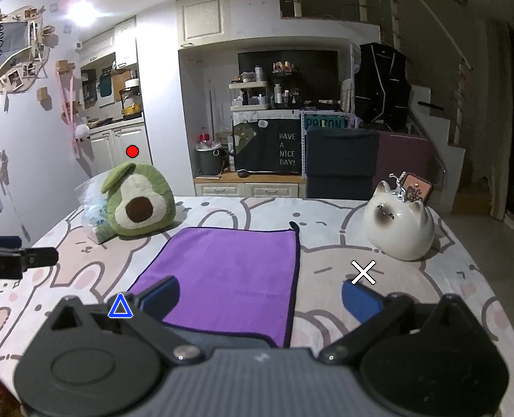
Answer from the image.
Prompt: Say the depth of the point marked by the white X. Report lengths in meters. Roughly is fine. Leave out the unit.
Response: 0.4

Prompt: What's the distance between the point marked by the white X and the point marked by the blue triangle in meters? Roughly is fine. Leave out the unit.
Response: 0.4

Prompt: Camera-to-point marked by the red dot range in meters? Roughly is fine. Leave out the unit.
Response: 2.3

